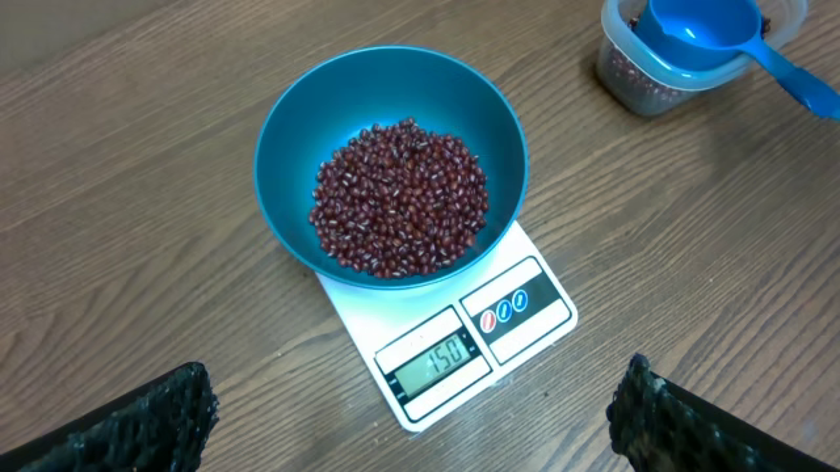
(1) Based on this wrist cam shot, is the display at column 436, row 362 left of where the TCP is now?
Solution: Nope
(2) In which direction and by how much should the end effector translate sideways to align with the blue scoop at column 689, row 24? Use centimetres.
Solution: 24 cm right
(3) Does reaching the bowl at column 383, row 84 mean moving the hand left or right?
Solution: Left
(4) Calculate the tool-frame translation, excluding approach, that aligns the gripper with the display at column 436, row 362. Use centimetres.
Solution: 1 cm right, then 14 cm down
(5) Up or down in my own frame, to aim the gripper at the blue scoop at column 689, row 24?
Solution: Up
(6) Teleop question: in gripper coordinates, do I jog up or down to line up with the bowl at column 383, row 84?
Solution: Up
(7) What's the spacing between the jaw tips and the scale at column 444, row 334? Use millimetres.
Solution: ~218 mm
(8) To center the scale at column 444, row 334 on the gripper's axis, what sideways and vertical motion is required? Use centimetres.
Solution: 2 cm right, then 13 cm down
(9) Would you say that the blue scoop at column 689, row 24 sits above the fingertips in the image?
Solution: Yep
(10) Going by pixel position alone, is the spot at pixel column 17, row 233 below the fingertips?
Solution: Nope
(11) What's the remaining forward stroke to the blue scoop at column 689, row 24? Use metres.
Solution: ~0.36 m
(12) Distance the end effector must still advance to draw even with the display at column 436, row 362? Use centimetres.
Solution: ~16 cm
